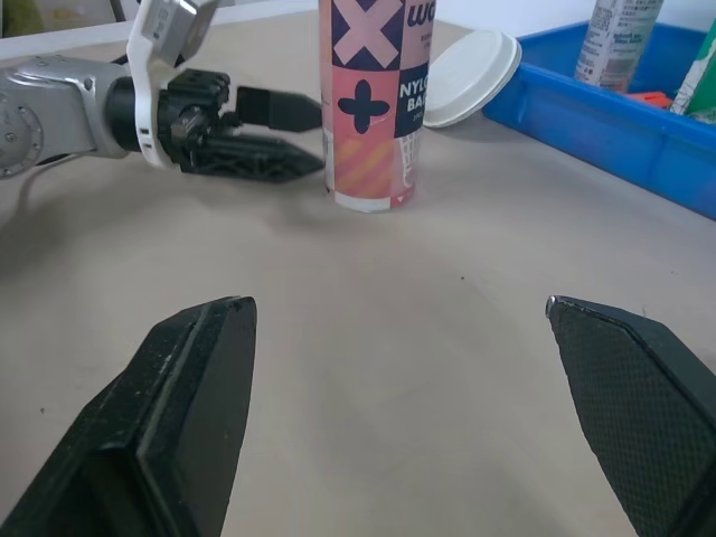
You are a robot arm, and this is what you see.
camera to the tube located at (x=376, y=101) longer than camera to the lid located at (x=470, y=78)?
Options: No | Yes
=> No
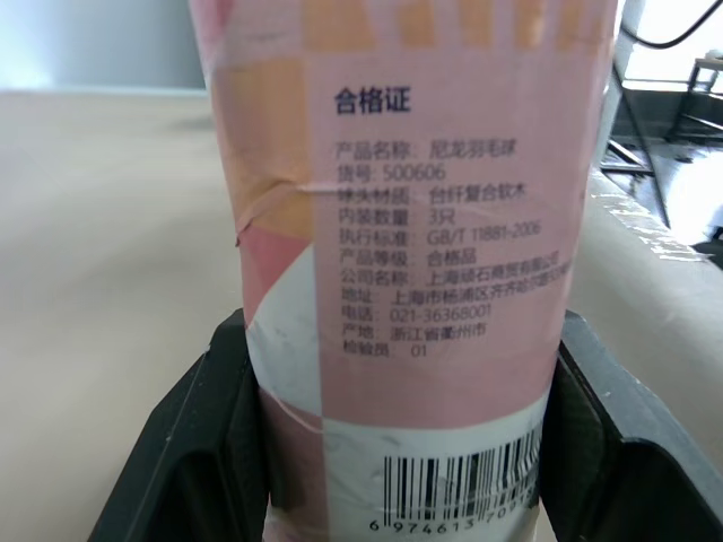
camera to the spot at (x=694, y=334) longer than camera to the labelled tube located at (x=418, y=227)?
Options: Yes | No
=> Yes
